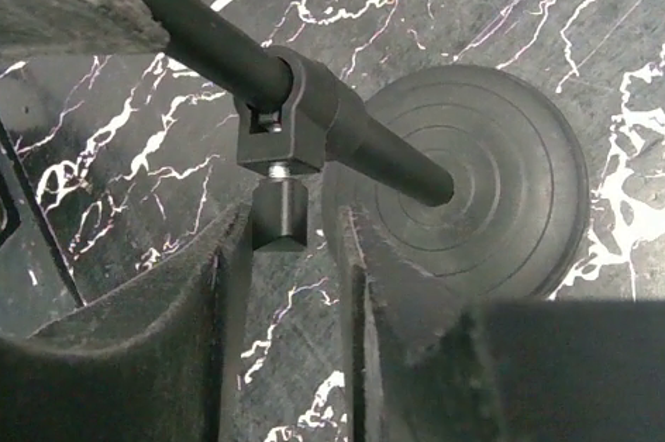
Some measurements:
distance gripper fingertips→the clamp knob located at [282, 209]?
1.9 cm
